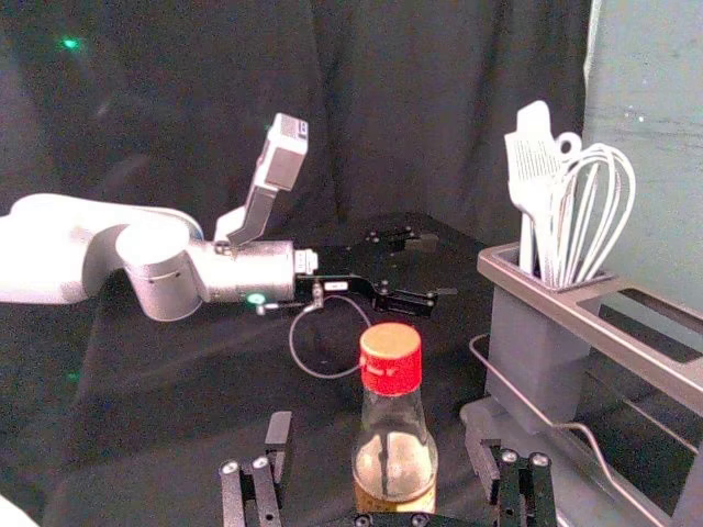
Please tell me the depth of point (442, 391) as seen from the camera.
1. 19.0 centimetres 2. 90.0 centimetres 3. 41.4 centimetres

3

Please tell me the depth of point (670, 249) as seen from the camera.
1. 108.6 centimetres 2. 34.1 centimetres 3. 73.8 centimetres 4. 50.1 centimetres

3

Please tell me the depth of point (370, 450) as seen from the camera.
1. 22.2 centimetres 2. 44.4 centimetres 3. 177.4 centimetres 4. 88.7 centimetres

1

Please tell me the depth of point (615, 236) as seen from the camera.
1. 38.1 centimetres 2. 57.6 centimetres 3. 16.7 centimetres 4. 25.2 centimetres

4

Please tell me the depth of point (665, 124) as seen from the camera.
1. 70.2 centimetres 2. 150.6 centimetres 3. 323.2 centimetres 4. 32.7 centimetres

1

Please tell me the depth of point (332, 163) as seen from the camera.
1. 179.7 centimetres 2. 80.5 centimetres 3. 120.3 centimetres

2

